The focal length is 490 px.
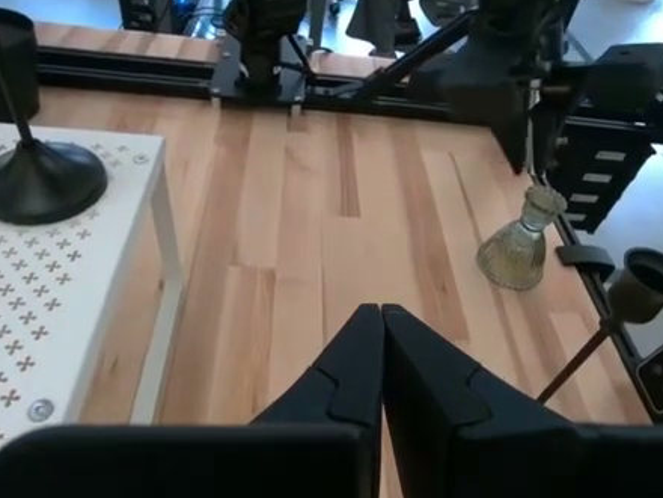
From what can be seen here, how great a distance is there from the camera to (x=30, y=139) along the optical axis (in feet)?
0.891

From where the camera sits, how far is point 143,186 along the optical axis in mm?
307

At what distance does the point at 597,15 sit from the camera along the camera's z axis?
366.7cm

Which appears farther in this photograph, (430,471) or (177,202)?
(177,202)

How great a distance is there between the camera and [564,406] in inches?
16.10

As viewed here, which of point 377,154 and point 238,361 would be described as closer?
point 238,361

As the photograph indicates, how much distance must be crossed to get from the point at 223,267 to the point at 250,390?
0.134m

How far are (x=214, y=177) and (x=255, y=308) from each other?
0.196 meters

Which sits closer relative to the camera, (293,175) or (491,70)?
(491,70)

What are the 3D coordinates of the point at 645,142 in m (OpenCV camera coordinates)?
(0.485, -0.164, 0.740)

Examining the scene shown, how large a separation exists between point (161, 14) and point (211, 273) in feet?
6.692

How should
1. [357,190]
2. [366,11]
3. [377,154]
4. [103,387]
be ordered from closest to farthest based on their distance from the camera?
[103,387] < [357,190] < [377,154] < [366,11]

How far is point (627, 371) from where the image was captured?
1.443ft

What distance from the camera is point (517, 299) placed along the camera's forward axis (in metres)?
0.489

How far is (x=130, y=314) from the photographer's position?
16.74 inches

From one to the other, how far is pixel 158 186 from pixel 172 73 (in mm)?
408

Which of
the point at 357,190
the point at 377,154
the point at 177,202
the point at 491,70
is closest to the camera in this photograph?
the point at 491,70

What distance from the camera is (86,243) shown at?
268 mm

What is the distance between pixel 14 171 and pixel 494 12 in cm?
32.7

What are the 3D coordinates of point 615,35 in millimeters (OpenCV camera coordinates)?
(2004, -1504, 3373)

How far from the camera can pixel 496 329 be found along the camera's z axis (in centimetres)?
45.9

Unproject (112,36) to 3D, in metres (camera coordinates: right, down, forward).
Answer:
(-0.344, -0.333, 0.764)

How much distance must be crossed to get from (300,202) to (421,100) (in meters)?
0.288
